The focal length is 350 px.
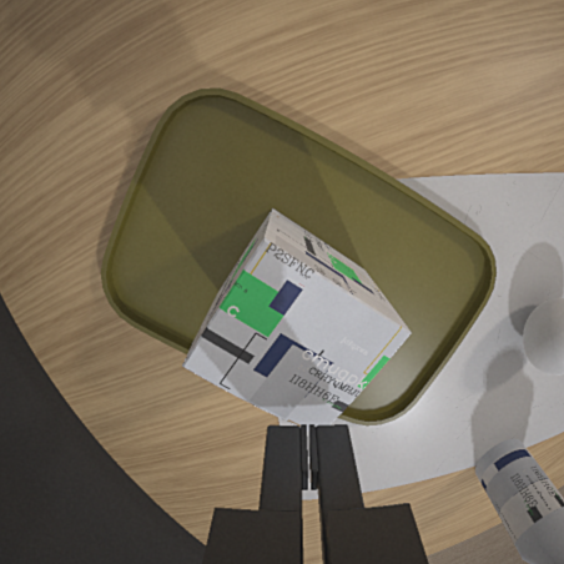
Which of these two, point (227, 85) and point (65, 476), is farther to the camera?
point (65, 476)

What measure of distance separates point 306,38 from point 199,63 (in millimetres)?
64

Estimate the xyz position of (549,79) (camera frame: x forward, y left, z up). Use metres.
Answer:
(0.163, -0.190, 0.140)

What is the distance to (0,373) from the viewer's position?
0.967 feet

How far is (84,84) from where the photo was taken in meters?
0.17

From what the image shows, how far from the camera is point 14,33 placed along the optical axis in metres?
0.15

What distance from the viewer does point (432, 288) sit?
0.684 ft

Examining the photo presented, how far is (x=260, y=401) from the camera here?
0.13 metres

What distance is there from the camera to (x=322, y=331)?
123 millimetres

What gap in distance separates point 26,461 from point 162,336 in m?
0.27

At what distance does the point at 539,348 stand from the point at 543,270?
0.06m

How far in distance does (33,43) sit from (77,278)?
6.90 inches

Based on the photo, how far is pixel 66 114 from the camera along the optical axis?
6.97 inches

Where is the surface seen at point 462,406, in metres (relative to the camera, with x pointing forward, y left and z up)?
(0.244, -0.145, -0.103)

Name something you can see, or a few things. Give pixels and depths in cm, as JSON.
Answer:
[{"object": "box", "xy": [296, 327], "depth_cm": 12.3}, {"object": "tray", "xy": [321, 190], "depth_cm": 19.0}, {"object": "bottle", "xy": [533, 513], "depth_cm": 18.3}, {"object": "ball", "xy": [558, 336], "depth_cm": 17.4}]

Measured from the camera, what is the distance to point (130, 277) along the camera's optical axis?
207 mm
